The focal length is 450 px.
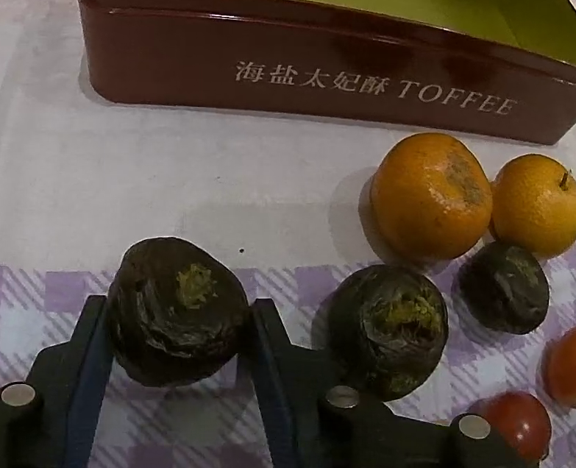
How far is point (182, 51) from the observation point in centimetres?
13.3

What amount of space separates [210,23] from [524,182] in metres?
0.123

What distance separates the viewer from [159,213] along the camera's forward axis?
0.139 meters

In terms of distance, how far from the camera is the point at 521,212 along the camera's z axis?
151mm

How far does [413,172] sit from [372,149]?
3.9 cm

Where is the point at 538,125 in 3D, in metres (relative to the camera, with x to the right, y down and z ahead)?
(0.125, -0.047, 0.192)

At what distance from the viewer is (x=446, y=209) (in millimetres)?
133

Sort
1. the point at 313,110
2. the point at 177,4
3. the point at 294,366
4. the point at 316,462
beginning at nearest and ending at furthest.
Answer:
the point at 316,462 → the point at 294,366 → the point at 177,4 → the point at 313,110

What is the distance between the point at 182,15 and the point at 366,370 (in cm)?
11.3

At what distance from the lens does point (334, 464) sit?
0.232 feet

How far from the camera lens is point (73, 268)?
124 millimetres

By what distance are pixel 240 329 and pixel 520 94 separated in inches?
5.97

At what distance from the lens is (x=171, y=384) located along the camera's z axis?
0.106 m

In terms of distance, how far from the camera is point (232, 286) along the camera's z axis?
11.1 cm

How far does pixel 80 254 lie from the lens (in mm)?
126

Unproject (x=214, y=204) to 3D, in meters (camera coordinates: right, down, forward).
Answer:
(-0.024, -0.009, 0.145)

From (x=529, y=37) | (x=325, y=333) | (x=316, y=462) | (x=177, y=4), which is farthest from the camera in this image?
(x=529, y=37)

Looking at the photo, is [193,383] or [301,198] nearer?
[193,383]

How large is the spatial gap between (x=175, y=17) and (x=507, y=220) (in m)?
0.135

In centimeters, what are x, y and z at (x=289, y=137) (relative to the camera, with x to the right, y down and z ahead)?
(0.1, -3.5, 16.4)

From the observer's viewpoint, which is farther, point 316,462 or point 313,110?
point 313,110

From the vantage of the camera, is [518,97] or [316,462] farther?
[518,97]

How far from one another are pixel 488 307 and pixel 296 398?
0.085m
